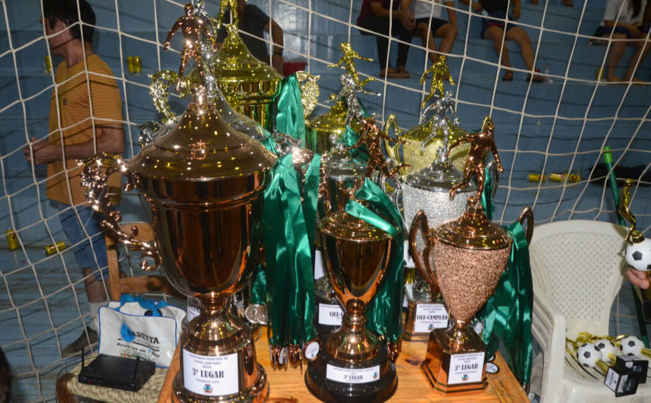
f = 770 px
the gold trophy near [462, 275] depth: 1325 millimeters
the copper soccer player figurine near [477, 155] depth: 1344 millimeters
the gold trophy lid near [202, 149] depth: 1217 millimeters
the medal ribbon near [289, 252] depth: 1410 millimeters
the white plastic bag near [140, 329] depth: 2188 millimeters
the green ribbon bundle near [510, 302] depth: 1501 millimeters
